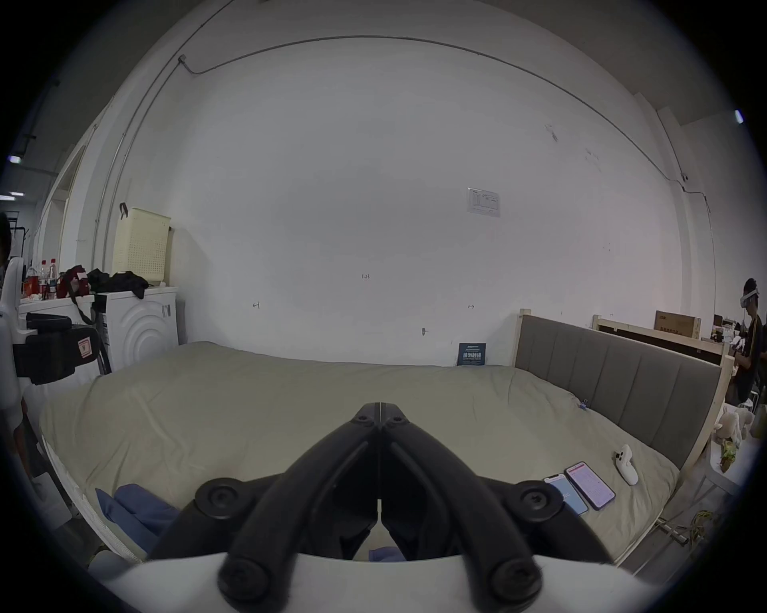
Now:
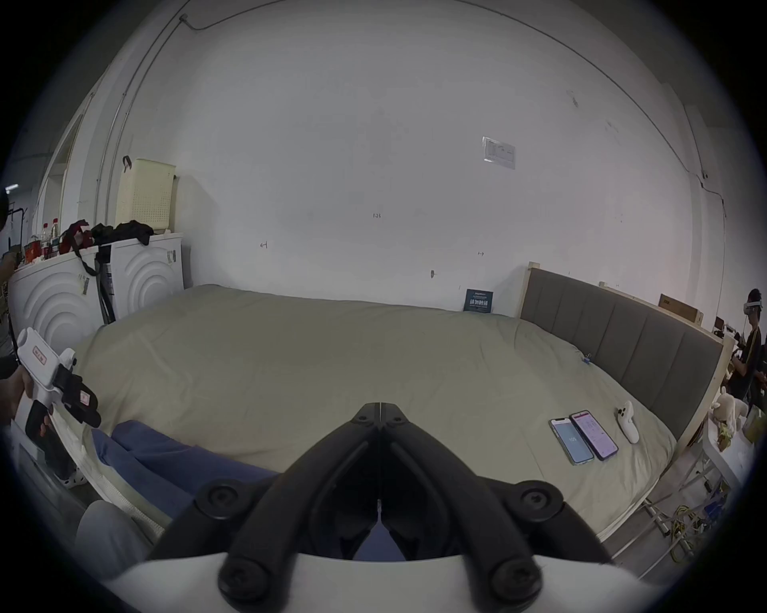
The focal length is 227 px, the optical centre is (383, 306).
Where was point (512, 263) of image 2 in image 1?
[503, 312]
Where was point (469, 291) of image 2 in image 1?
[461, 345]
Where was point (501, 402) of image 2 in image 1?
[493, 466]
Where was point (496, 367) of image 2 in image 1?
[489, 428]
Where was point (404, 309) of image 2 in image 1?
[397, 368]
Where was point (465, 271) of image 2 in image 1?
[456, 326]
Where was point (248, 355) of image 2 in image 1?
[241, 425]
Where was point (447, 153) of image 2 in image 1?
[433, 208]
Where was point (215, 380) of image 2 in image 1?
[210, 449]
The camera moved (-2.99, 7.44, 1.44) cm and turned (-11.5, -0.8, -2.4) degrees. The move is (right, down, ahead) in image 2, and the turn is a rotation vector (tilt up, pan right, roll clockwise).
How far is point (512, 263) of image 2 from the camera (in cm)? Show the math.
In image 1: (503, 312)
Lens distortion: too large to triangulate
Depth by eye: about 119.8 cm
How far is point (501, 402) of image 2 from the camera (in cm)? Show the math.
In image 1: (493, 466)
Lens distortion: too large to triangulate
Depth by eye: about 47.4 cm
